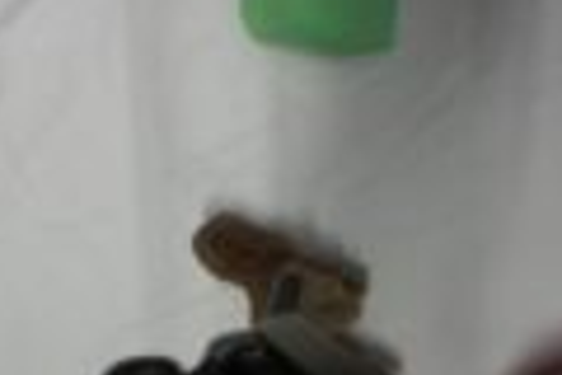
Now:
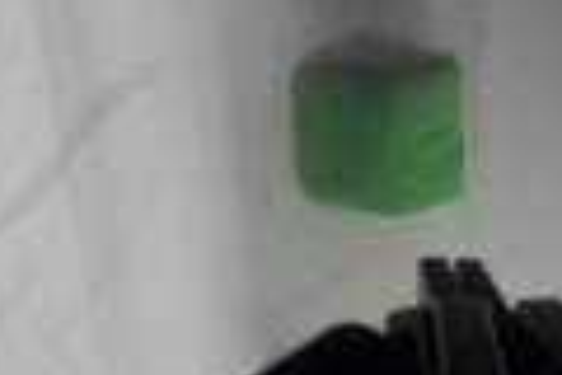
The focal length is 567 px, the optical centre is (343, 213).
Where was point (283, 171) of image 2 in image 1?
[229, 10]
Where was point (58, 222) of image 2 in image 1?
[23, 43]
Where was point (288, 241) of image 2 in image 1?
[229, 79]
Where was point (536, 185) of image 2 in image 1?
[462, 44]
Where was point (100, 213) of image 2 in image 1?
[62, 37]
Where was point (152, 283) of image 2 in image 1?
[103, 110]
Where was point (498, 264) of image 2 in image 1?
[424, 120]
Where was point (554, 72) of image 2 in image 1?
out of view
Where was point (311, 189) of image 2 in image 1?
[250, 24]
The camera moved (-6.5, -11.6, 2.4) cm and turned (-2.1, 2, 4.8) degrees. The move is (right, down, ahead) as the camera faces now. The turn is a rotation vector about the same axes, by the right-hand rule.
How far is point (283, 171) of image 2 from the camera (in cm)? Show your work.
Same point in image 1: (229, 10)
Lens distortion: small
Without the rotation = (229, 10) rotated by (2.1, -2, -4.8) degrees = (189, -4)
Disparity in y = -4 − 171 = -175 px
Pixels from centre = -4 − 213 = -217 px
Depth = (focal length × move down − pixels from centre × move ahead) ÷ disparity = (567 × (-11.6) − (-217) × 2.4) ÷ (-175) = (-6577.2 − (-520.8)) ÷ (-175) = -6056.4 ÷ (-175) = 34.6 cm
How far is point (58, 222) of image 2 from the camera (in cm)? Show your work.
Same point in image 1: (23, 43)
Lens distortion: small
Without the rotation = (23, 43) rotated by (2.1, -2, -4.8) degrees = (-22, 45)
Disparity in y = 45 − 222 = -177 px
Pixels from centre = 45 − 213 = -168 px
Depth = (focal length × move down − pixels from centre × move ahead) ÷ disparity = (567 × (-11.6) − (-168) × 2.4) ÷ (-177) = (-6577.2 − (-403.2)) ÷ (-177) = -6174 ÷ (-177) = 34.9 cm
